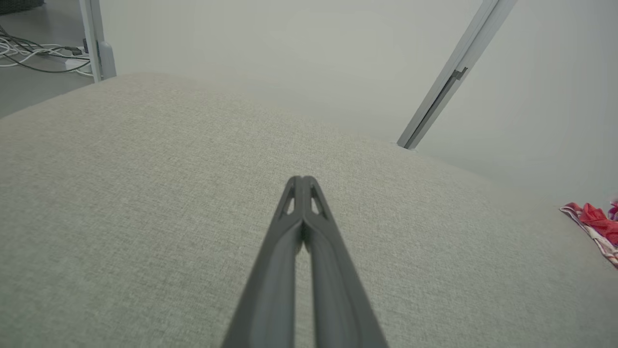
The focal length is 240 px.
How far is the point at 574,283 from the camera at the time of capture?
26.7cm

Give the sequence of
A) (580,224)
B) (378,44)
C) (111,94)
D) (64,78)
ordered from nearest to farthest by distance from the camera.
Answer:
(111,94) → (580,224) → (378,44) → (64,78)

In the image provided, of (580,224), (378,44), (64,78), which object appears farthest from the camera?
(64,78)

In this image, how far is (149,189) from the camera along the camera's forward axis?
0.682 feet

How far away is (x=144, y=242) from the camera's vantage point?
171 mm

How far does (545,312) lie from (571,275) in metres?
0.105

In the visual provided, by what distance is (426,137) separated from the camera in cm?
74.3

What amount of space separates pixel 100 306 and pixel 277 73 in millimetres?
660

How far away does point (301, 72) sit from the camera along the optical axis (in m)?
0.682

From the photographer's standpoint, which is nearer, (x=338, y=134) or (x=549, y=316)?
(x=549, y=316)

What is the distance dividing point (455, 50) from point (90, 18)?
1093 millimetres

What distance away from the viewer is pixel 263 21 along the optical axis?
24.52 inches

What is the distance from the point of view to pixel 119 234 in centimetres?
17.1

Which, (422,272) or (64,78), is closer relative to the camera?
(422,272)

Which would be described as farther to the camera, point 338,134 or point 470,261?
point 338,134

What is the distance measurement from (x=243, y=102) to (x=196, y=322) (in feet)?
1.109

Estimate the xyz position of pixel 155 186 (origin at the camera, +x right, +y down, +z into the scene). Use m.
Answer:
(-0.141, 0.020, 0.212)

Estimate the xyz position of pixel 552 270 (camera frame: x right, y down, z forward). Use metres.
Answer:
(0.290, 0.128, 0.274)

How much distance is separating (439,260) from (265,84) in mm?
646

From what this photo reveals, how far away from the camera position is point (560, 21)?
0.522m

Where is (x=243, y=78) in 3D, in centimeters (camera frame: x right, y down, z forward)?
(-20.6, -26.1, 72.1)

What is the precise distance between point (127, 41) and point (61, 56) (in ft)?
2.211

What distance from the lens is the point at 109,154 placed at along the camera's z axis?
0.226 metres
